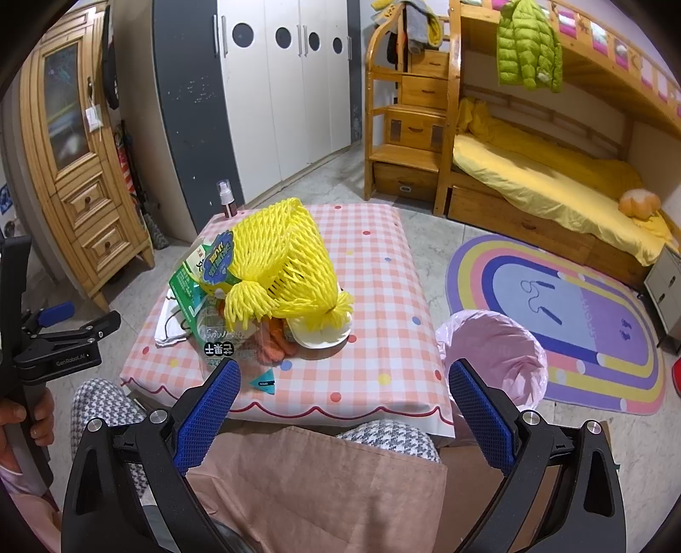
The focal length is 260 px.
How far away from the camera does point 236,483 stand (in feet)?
0.812

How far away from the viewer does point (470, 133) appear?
5.444ft

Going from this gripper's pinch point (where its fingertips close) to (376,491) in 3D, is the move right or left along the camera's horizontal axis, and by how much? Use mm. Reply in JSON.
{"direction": "right", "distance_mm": 26}

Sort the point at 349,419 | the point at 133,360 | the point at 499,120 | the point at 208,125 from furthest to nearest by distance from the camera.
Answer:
the point at 499,120
the point at 208,125
the point at 133,360
the point at 349,419

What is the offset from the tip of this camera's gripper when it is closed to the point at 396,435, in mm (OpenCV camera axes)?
(50, 107, 97)

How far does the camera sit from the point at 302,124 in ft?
5.441

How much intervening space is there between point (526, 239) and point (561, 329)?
0.617 metres

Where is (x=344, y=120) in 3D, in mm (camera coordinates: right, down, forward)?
(1, -1619, 2137)

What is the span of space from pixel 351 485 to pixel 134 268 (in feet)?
5.351

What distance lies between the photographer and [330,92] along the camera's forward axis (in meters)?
1.777

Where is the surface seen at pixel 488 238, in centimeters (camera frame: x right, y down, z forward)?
(77.9, -27.4, 124.8)

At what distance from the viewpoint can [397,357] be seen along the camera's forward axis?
0.312 metres

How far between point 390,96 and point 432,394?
287.9cm

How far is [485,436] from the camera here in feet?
0.230

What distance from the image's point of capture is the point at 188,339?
1.101 ft

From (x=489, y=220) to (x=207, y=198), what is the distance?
1.524 metres

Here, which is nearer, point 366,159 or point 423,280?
point 423,280

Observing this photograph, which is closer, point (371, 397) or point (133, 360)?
point (371, 397)

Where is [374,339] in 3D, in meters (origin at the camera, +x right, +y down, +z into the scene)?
(0.039, 0.064, 0.332)

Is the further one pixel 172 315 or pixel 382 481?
pixel 172 315

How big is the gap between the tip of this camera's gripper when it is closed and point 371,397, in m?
0.170

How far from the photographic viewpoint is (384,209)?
59.6 centimetres

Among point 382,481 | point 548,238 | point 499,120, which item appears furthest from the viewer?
point 499,120

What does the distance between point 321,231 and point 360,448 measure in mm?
413

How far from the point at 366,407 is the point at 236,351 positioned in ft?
0.531

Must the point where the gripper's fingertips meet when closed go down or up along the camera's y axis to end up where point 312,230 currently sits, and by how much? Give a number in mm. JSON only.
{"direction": "up", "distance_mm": 107}

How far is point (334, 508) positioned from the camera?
0.173 m
